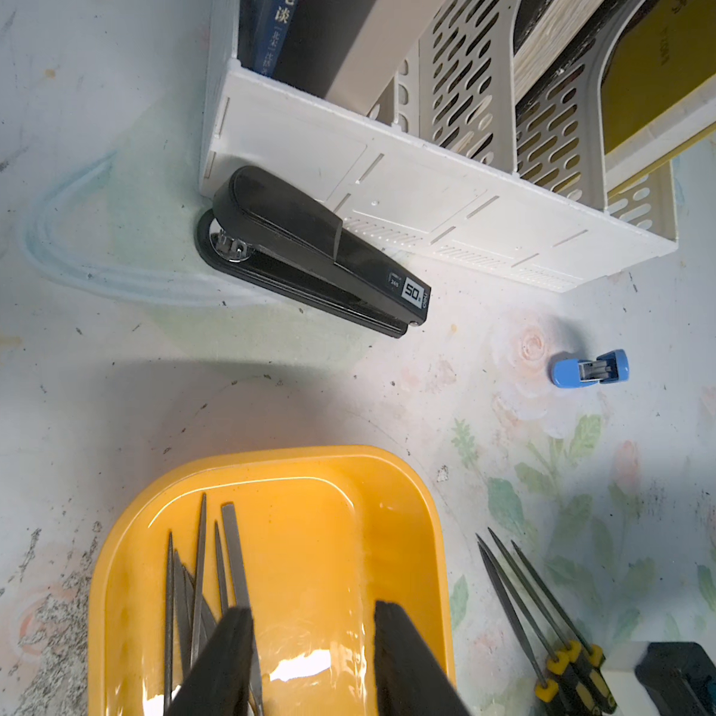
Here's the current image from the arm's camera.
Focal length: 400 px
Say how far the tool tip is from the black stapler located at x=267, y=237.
Around 0.166 metres

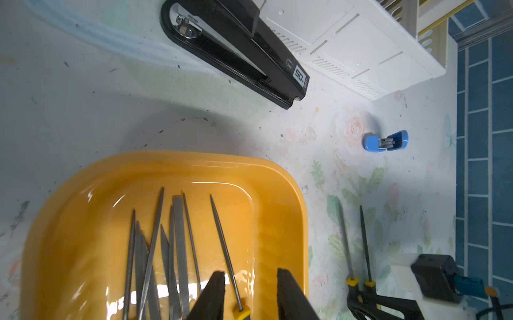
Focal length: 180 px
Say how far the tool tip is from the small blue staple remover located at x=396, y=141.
Around 0.312 metres

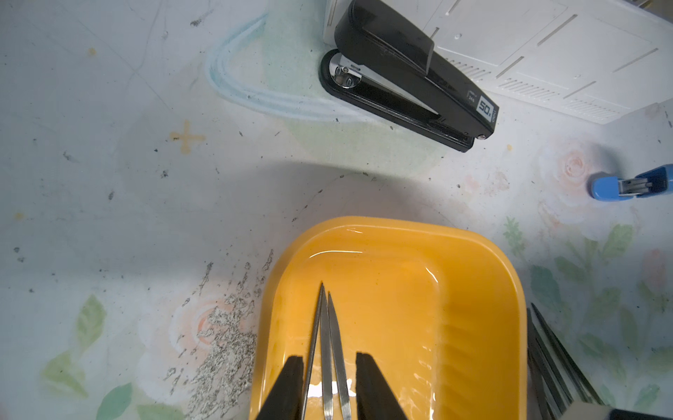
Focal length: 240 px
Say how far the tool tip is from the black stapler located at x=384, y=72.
Around 0.172 metres

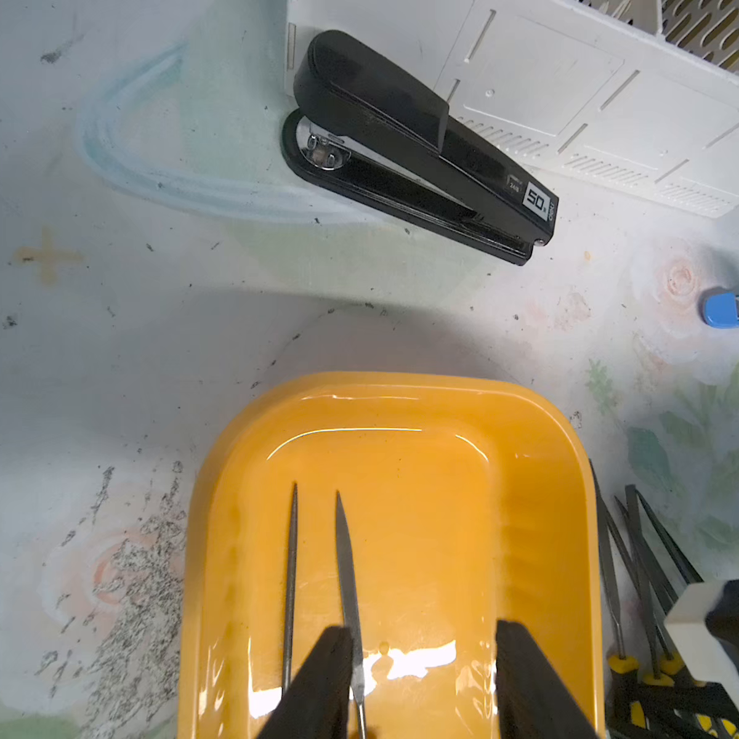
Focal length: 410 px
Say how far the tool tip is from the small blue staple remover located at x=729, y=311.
Around 0.332 metres

